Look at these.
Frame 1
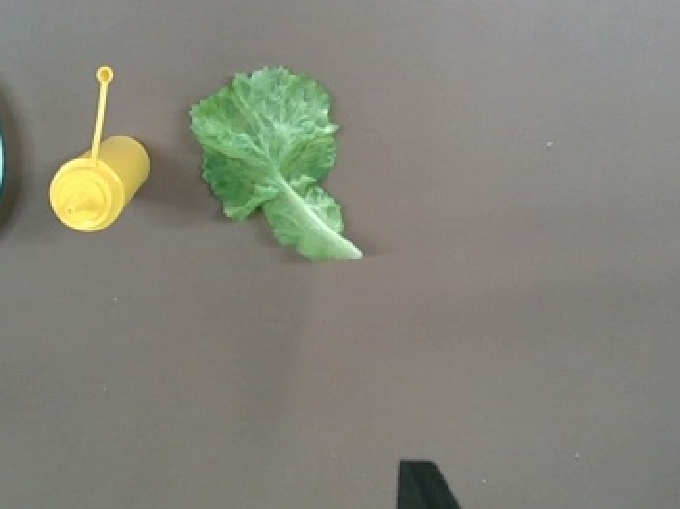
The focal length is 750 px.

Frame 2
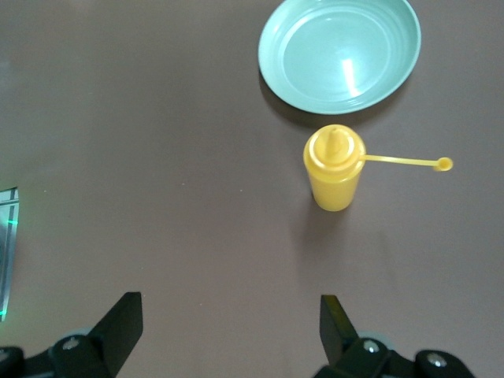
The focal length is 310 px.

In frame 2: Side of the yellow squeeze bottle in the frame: right.
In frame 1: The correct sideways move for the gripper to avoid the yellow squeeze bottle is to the right.
